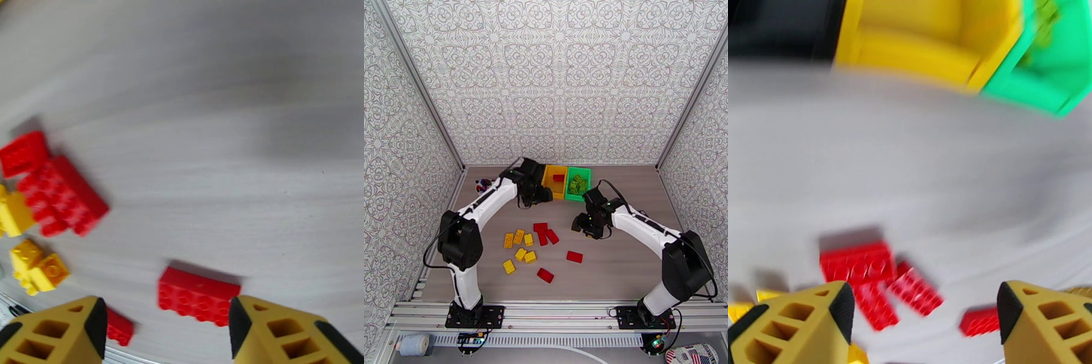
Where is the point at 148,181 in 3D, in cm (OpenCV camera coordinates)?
(-2.4, 0.0, 17.6)

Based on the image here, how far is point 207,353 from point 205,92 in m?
0.261

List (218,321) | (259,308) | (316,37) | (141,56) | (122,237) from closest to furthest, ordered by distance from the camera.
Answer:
(259,308) → (316,37) → (141,56) → (218,321) → (122,237)

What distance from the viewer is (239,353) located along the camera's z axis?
74 millimetres

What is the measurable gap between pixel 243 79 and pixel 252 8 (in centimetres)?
4.5

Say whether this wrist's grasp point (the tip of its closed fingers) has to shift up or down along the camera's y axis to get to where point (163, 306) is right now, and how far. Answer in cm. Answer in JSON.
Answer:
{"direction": "down", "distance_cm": 5.0}

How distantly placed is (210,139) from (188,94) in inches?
1.17

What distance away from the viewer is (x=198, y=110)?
0.479 feet

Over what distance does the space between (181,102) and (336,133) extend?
94 millimetres

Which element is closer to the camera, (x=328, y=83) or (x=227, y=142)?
(x=328, y=83)

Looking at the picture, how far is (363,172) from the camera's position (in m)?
0.121

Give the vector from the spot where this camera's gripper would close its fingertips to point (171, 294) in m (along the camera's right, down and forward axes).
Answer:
(-0.006, 0.036, 0.091)

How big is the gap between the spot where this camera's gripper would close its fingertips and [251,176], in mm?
91

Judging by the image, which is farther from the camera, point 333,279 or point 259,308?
point 333,279

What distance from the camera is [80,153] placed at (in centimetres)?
18.9

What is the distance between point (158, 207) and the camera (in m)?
0.180

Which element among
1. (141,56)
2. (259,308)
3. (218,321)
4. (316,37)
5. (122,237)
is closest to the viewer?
(259,308)

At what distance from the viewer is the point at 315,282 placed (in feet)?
0.515

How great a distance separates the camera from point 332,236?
0.142 m

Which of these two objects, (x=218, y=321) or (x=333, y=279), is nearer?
(x=333, y=279)

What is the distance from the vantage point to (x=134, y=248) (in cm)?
20.4

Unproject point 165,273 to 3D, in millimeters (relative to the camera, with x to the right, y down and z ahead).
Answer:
(-13, 72, 191)

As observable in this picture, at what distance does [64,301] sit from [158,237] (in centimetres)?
22.5

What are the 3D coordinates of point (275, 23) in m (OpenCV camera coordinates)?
(0.053, -0.088, 0.111)

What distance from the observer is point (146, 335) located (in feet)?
0.830

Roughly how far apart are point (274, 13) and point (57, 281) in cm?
31.5

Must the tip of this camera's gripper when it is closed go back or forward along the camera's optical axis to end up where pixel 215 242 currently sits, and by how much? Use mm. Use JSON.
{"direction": "forward", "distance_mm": 85}
